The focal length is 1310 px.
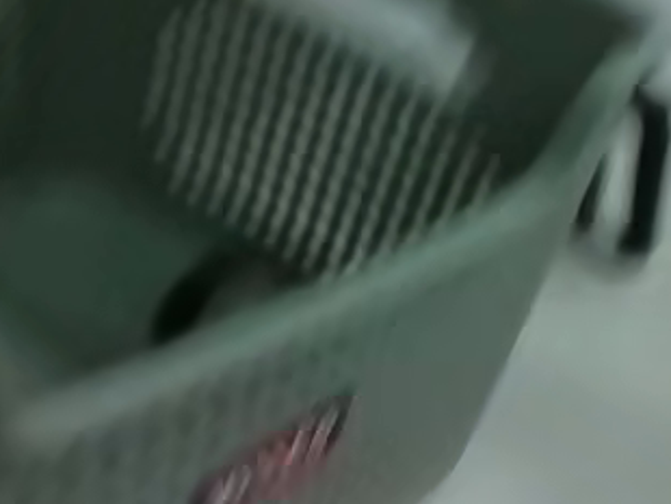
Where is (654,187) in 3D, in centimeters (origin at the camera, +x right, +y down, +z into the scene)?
(14.5, -3.0, 59.8)

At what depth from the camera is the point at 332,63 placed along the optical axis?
503 millimetres

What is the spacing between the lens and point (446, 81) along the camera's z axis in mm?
476

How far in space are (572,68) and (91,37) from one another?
0.206m

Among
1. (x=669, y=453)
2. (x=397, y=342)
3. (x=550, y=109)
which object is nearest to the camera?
(x=397, y=342)

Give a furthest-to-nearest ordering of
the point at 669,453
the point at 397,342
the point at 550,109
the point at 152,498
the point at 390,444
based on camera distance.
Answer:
the point at 669,453
the point at 550,109
the point at 390,444
the point at 397,342
the point at 152,498

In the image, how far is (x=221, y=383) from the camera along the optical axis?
28.0 cm

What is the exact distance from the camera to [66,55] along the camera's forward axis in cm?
54.0

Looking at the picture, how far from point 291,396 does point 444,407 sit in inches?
4.43

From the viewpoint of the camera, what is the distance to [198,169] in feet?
1.808

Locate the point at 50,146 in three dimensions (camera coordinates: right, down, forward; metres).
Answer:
(-0.121, -0.045, 0.563)

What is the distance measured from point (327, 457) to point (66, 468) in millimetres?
109

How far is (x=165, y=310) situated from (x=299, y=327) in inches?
9.21

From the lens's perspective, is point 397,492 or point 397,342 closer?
point 397,342

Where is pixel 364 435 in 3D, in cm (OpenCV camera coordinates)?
(0.8, 5.1, 36.2)

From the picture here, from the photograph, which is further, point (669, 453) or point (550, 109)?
point (669, 453)

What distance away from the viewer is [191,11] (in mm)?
528

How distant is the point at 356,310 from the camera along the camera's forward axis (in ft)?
0.968

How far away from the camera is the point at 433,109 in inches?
18.97

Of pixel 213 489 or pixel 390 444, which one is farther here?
pixel 390 444

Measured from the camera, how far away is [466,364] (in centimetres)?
40.5

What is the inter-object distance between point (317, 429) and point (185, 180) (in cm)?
24.3

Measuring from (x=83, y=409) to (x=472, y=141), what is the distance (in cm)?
26.6
